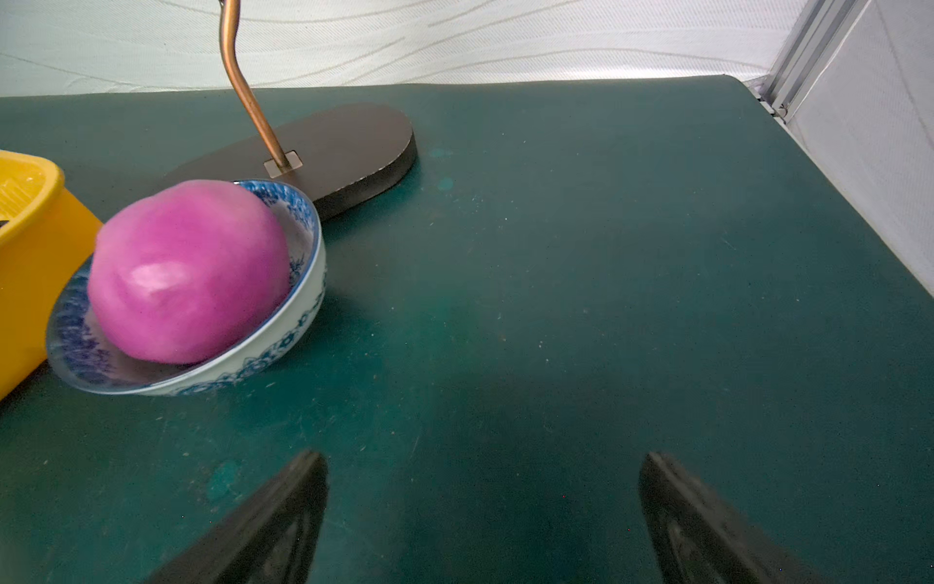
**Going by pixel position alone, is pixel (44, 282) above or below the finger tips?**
above

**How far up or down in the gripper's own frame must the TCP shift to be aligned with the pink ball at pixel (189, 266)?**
up 3.3 cm

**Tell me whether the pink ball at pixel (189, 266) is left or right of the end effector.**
left

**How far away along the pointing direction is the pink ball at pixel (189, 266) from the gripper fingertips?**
6.4 cm

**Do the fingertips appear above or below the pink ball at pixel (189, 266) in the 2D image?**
below

